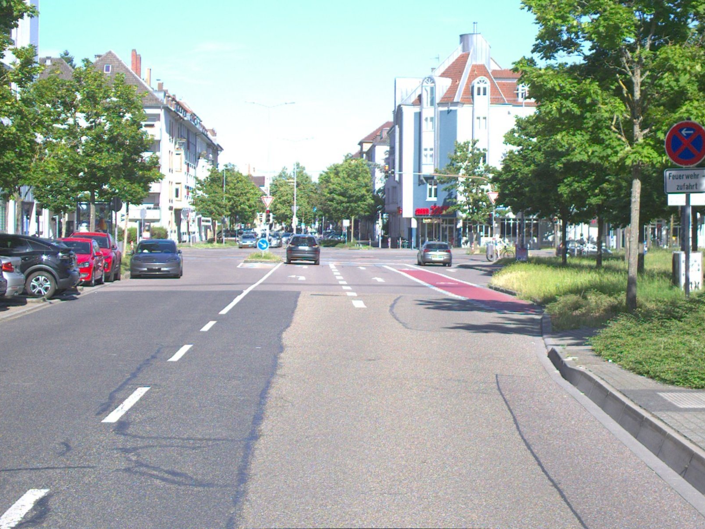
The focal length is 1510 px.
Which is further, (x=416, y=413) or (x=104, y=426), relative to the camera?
(x=416, y=413)

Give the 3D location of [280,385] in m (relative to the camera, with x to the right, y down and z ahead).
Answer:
(-0.71, 1.20, 14.98)

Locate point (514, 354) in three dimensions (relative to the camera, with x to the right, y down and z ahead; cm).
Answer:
(219, 120, 2029)

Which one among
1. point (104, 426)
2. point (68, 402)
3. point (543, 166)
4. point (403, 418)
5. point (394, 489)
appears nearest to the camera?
point (394, 489)

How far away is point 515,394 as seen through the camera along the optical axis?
587 inches

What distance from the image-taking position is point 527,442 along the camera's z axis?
11.4 meters

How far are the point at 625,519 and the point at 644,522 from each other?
0.39ft

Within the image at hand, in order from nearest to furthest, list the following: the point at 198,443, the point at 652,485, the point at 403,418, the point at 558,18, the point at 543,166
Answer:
the point at 652,485 < the point at 198,443 < the point at 403,418 < the point at 558,18 < the point at 543,166

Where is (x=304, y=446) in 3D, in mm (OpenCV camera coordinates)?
(-342, 1292, 10775)

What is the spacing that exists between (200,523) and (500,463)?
302 cm

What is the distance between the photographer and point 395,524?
7.96m

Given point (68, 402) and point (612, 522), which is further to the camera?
point (68, 402)

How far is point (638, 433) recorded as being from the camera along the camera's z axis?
12.4 m

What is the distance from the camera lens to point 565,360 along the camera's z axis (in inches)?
765

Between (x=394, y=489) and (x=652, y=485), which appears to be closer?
(x=394, y=489)

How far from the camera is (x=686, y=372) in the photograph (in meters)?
14.5

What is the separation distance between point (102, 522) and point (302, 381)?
25.2 feet

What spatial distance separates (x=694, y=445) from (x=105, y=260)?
36273 mm

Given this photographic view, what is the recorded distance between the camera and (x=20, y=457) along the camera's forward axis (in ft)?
32.9

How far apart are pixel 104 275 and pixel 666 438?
3533 centimetres

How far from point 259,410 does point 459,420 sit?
5.65ft

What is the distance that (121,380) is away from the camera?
1526cm

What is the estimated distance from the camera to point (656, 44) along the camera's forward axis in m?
28.9
